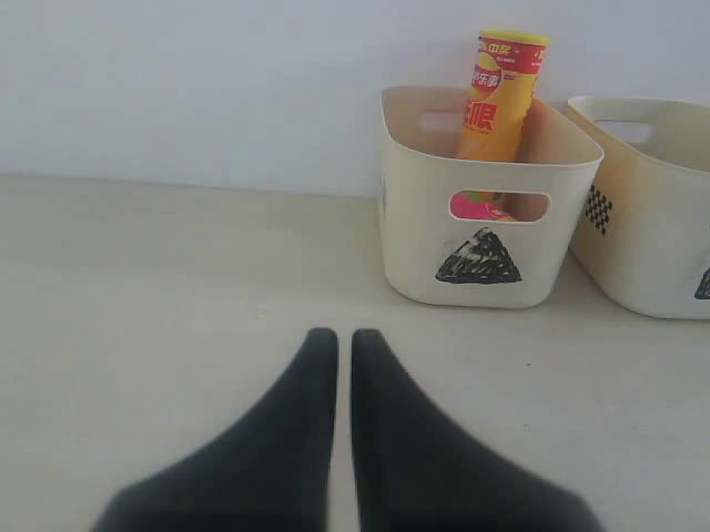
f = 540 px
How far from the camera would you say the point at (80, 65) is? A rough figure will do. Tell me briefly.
Approximately 0.65 meters.
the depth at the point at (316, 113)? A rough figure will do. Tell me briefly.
0.67 meters.
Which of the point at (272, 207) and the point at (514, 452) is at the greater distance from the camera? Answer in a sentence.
That's the point at (272, 207).
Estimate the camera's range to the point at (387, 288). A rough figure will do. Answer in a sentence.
Its depth is about 0.52 meters.
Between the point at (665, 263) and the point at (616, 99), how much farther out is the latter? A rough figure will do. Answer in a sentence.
That's about 0.17 meters.
